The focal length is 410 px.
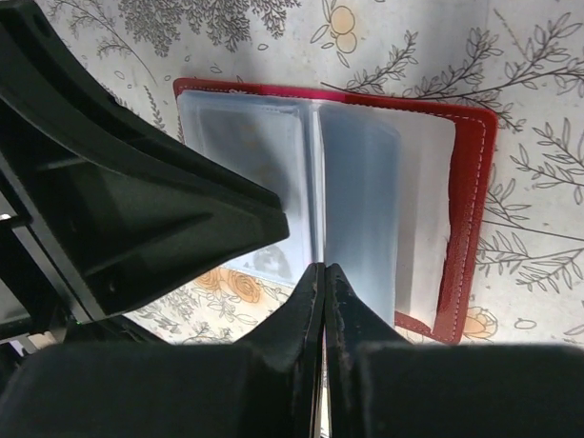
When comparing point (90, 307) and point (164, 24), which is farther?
point (164, 24)

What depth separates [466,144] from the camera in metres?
0.140

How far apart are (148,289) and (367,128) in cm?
10.6

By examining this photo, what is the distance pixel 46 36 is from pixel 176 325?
262mm

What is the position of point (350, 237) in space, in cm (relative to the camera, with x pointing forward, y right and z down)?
(18.5, 2.6, 0.8)

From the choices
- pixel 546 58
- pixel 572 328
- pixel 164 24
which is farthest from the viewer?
pixel 164 24

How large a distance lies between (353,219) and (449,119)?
0.060 meters

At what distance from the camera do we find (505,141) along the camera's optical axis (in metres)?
0.132

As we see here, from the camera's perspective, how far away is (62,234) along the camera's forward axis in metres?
0.139

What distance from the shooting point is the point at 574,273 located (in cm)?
13.6

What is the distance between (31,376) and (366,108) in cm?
14.5

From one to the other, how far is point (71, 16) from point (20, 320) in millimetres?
192

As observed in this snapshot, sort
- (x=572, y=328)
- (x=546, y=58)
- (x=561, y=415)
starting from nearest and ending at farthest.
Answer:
(x=561, y=415), (x=546, y=58), (x=572, y=328)

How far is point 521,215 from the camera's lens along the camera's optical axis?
139 mm

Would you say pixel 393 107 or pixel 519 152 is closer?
pixel 519 152

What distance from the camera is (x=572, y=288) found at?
0.139 metres

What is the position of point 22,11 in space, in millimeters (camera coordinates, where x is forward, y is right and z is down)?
(135, -84, -65)

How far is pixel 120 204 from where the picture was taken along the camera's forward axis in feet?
0.491

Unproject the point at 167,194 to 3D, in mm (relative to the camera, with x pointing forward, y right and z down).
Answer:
(152, -44, -9)

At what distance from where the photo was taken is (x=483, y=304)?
16.4 cm

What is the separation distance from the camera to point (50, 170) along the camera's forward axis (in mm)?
135

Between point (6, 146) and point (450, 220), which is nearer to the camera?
point (6, 146)

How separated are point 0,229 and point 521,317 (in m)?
0.187
